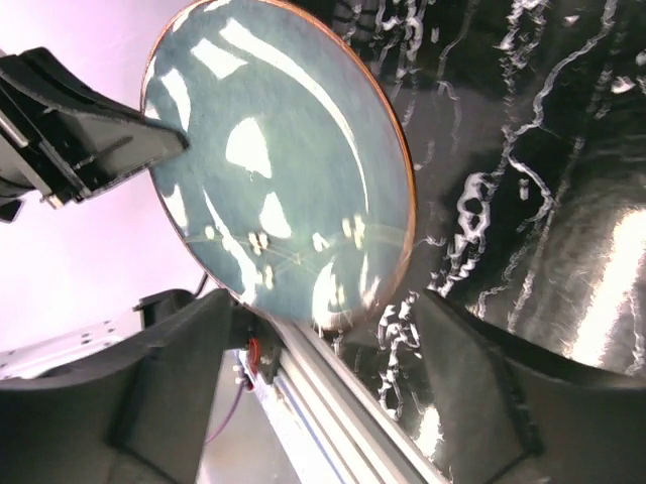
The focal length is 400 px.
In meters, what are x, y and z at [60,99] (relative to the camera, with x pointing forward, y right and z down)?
(0.258, -0.177, -0.097)

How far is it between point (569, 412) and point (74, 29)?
0.783 m

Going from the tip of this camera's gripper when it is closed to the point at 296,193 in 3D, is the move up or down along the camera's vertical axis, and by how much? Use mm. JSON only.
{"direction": "up", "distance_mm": 52}

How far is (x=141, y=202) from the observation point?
0.737 m

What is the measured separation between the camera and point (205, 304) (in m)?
0.125

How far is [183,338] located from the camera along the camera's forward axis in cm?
10.1

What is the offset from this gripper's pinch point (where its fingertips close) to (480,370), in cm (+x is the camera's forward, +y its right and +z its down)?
(-6.0, 3.7, 0.9)

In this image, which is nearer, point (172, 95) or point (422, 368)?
point (172, 95)

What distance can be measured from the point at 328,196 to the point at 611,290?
149 mm

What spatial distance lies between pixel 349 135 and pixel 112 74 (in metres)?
0.624

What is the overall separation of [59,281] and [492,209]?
76.7 cm

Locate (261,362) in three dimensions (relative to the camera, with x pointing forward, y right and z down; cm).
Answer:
(53.0, -8.7, 15.6)

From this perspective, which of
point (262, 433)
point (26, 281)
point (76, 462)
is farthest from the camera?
point (26, 281)

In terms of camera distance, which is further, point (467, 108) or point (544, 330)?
point (467, 108)

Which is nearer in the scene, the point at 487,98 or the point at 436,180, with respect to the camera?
the point at 487,98

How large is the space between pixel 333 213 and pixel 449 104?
12.3cm

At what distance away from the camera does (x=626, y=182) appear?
181 mm

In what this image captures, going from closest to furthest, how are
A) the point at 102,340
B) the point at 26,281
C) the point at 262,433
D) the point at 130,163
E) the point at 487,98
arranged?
the point at 487,98 → the point at 130,163 → the point at 102,340 → the point at 262,433 → the point at 26,281

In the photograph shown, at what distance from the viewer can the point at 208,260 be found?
31.3 centimetres

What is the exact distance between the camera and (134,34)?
64.2 centimetres

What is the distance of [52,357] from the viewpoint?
0.448m

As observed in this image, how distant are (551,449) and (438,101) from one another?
26.4 centimetres

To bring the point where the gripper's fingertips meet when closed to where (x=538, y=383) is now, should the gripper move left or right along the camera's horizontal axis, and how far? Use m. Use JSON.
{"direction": "right", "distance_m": 0.037}

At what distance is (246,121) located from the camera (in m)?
0.241

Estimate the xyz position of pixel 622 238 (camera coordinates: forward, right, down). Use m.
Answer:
(0.182, 0.137, -0.004)

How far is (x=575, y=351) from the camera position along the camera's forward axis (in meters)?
0.198

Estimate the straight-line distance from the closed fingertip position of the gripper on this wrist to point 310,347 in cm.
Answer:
30.8
